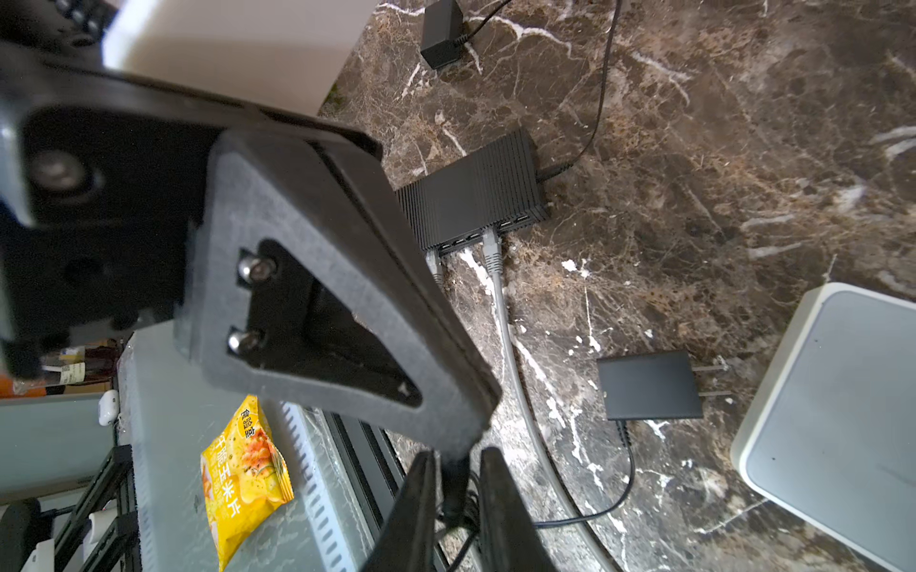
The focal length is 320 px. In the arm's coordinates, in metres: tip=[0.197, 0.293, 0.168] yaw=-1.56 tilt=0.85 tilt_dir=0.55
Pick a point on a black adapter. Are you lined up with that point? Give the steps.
Black adapter: at (649, 386)
Spot straight below the gripper: (455, 466)
Error right in the image ~ 0.052 m
Error up in the image ~ 0.015 m
Image right, in the arm's axes = (cos(yaw), sin(yaw)) = (cos(-1.56), sin(-1.56)) = (0.011, -1.000)
Image up, in the arm's axes = (-sin(yaw), cos(yaw)) = (1.000, 0.011)
Move = error right * image right + error up * image up = 0.052 * (0.011, -1.000) + 0.015 * (1.000, 0.011) = (0.016, -0.052) m
Goal = tip + move = (0.197, 0.293) + (0.016, -0.052) = (0.213, 0.241) m
Length of the move = sqrt(0.016**2 + (-0.052)**2) = 0.054 m
Lined up (within 0.02 m)? 0.054 >= 0.02, so no
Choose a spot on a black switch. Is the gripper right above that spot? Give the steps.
Black switch: at (473, 199)
Spot straight below the gripper: (455, 466)
Error right in the image ~ -0.056 m (measured parallel to the ground, though from here the point appears right of the landing spot)
Error up in the image ~ 0.151 m
Image right, in the arm's axes = (cos(yaw), sin(yaw)) = (cos(-1.56), sin(-1.56)) = (0.011, -1.000)
Image up, in the arm's axes = (-sin(yaw), cos(yaw)) = (1.000, 0.011)
Move = error right * image right + error up * image up = -0.056 * (0.011, -1.000) + 0.151 * (1.000, 0.011) = (0.150, 0.058) m
Goal = tip + move = (0.197, 0.293) + (0.150, 0.058) = (0.347, 0.351) m
Length of the move = sqrt(0.150**2 + 0.058**2) = 0.161 m
Lined up (within 0.02 m)? 0.161 >= 0.02, so no
